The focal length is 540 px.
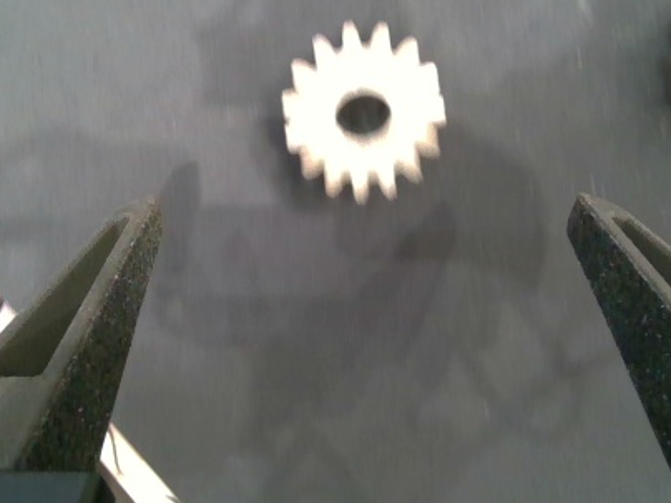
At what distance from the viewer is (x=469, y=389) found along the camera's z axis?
19.5 cm

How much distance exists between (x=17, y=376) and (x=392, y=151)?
0.101 metres

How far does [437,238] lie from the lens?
0.175m

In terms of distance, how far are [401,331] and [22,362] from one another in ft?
0.420

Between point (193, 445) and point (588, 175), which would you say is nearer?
point (588, 175)

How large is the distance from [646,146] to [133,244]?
0.488ft

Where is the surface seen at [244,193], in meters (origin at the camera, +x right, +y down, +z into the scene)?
(-0.029, -0.019, 0.171)

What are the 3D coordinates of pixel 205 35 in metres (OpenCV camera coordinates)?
(-0.038, -0.063, 0.154)

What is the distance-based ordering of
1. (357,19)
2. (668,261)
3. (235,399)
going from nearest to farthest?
(668,261) → (357,19) → (235,399)

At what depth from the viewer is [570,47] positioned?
154 mm

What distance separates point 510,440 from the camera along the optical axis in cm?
20.3

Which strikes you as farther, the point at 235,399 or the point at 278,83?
the point at 235,399

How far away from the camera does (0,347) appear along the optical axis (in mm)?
80

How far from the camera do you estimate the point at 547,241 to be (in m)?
0.175

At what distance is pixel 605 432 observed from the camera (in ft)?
0.659

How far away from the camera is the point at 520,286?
0.181 meters

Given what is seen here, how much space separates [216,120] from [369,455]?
135 mm

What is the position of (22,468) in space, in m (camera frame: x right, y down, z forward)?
(-0.038, 0.026, 0.064)

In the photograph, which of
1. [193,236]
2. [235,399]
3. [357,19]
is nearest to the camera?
[357,19]

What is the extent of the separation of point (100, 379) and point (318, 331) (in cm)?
10.5

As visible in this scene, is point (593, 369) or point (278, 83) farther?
point (593, 369)

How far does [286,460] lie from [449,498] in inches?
2.56

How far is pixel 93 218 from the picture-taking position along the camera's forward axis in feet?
0.571
